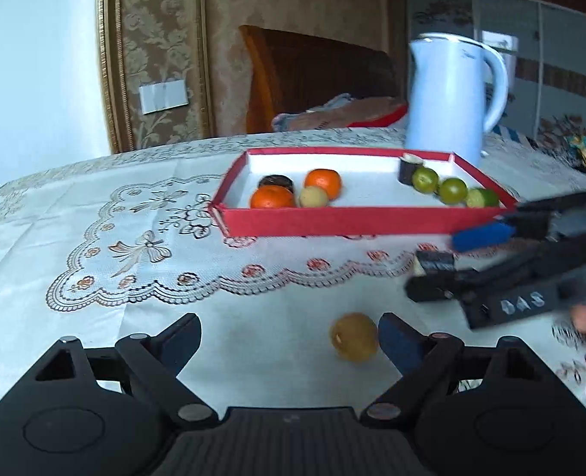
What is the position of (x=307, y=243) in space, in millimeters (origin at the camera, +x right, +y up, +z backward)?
(13, -5, -290)

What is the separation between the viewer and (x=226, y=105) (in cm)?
120.6

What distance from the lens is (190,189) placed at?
0.413m

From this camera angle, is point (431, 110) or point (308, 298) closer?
point (308, 298)

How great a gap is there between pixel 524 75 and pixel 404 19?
1.464 metres

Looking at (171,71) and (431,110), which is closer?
(431,110)

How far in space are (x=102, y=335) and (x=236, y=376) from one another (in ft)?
0.337

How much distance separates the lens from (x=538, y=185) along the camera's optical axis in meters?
0.439

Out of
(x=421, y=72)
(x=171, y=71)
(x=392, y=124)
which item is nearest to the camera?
(x=421, y=72)

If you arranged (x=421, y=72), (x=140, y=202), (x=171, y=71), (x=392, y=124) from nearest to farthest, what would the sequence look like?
(x=140, y=202) → (x=421, y=72) → (x=171, y=71) → (x=392, y=124)

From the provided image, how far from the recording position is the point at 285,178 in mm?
362

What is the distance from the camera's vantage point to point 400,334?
11.0 centimetres

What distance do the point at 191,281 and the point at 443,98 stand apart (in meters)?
0.475

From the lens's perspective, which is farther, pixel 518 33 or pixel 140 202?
pixel 518 33

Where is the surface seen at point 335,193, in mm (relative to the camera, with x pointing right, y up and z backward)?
(48, 49, -354)

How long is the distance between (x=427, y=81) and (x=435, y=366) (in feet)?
1.721

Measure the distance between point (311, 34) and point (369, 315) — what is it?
1783mm

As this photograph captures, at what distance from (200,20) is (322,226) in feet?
3.397

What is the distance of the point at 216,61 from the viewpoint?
108.9cm

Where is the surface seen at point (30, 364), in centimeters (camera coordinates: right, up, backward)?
(-18.3, -8.8, -15.6)

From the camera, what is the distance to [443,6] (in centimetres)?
263.5

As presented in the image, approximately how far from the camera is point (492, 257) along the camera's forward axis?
0.262m

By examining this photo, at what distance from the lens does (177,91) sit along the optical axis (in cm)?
93.9
